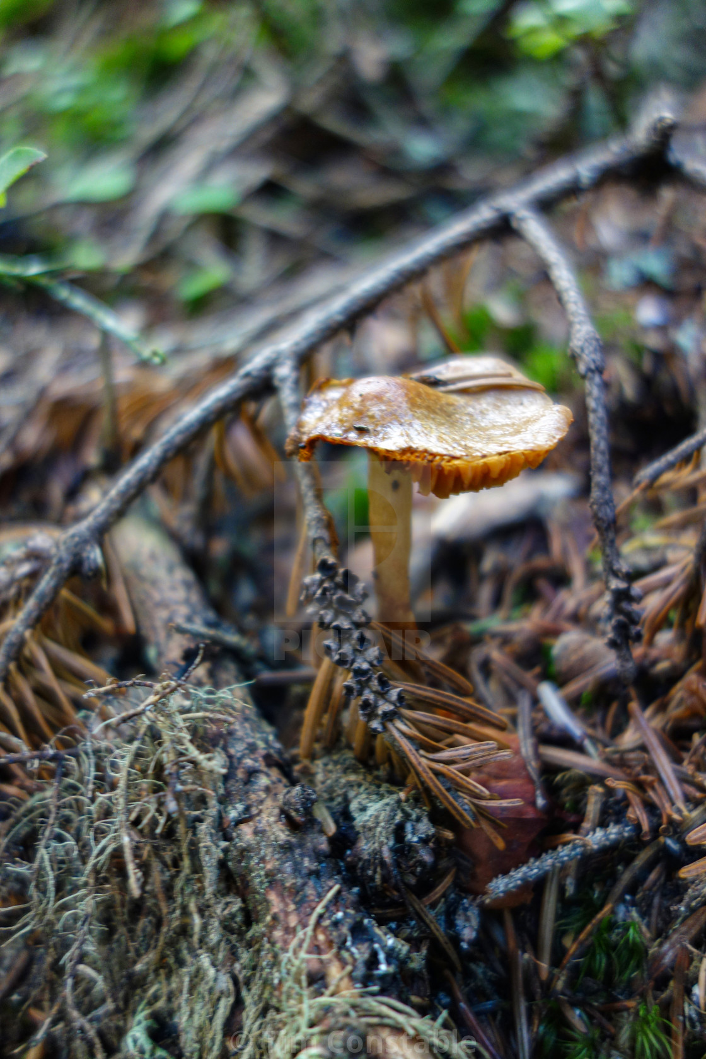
[request] Hey, how wide's the mushroom stem, in centimetres?
[reply] 0.6 centimeters.
[request] Sanity check: how long is the bare twig at pixel (597, 431) really?
a. 6.7 centimeters b. 14.4 centimeters
[reply] a. 6.7 centimeters
[request] Let me know the depth of the mushroom stem.
a. 22.0 centimeters b. 11.5 centimeters
[reply] b. 11.5 centimeters
